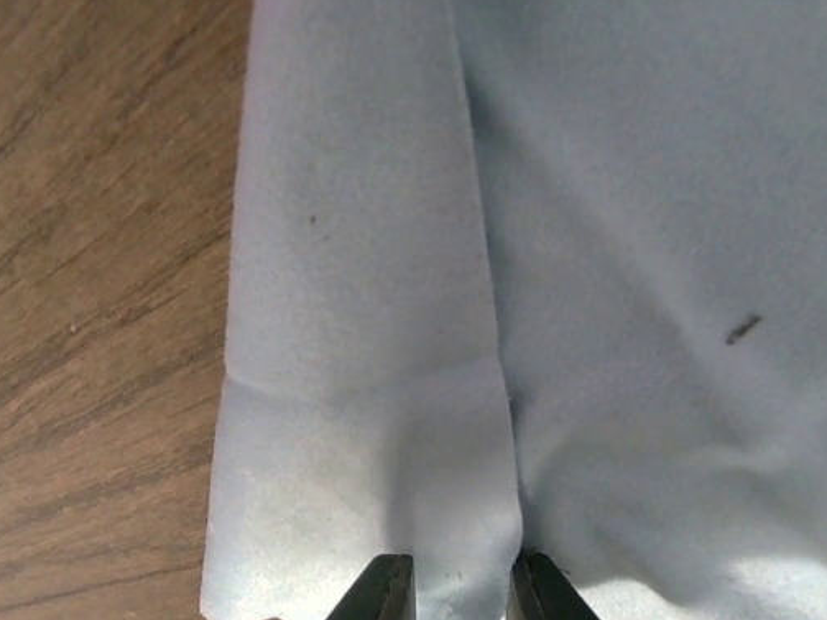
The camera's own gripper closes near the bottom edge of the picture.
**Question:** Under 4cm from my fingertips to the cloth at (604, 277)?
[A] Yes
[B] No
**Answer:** B

